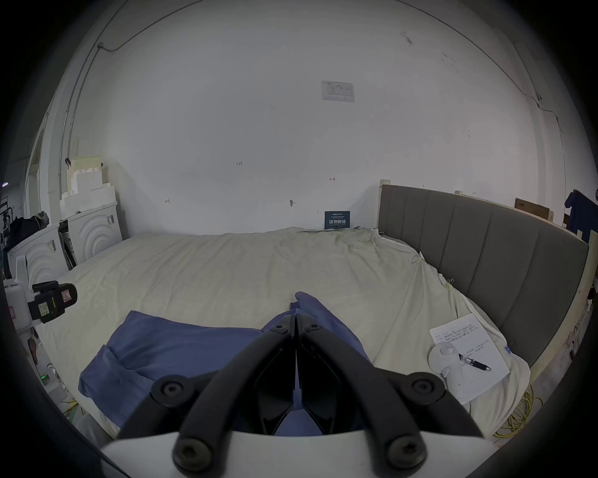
**Question:** What is the depth value of point (212, 184)? Answer in centimetres.
**Answer:** The camera's distance to point (212, 184) comes out to 109.6 cm.

**Question:** How far from the camera would you say point (187, 234) is? Answer in centimetres.
**Answer:** In this image, the depth of point (187, 234) is roughly 120.1 cm.

**Question:** Camera-to-point (353, 195) range? Answer in centimetres.
**Answer:** The depth of point (353, 195) is 113.9 cm.

**Question:** Hey, which is nearer the camera, point (417, 365) or point (248, 254)?
**Answer:** Measured from the camera, the closer of point (417, 365) and point (248, 254) is point (417, 365).

**Question:** Let me know the depth of point (431, 319). Answer in centimetres.
**Answer:** Point (431, 319) appears at a camera distance of 33.7 cm.

**Question:** Looking at this photo, what's the depth of point (247, 197)? Answer in centimetres.
**Answer:** The range from the camera to point (247, 197) is 113.4 cm.

**Question:** Estimate the distance that separates point (247, 197) and point (417, 365). Answer in centimetres.
**Answer:** In the real scene, point (247, 197) and point (417, 365) are separated by 119.3 cm, point to point.

**Question:** Please compute the straight-line distance between point (187, 234) and point (212, 184). Answer in centimetres.
**Answer:** Point (187, 234) and point (212, 184) are 44.4 cm apart.

